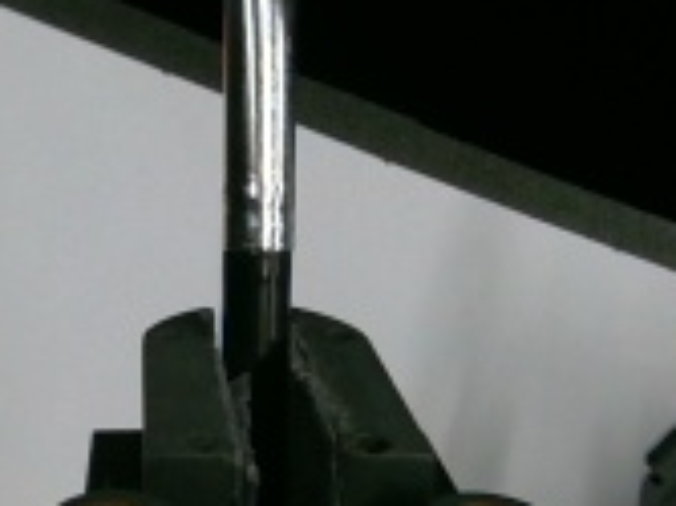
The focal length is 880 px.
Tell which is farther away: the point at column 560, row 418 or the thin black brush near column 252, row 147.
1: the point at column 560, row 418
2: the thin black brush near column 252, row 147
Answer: 1
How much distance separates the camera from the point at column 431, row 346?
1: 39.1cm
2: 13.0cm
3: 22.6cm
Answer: 1
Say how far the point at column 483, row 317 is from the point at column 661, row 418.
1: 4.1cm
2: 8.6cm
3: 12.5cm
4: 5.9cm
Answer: 2
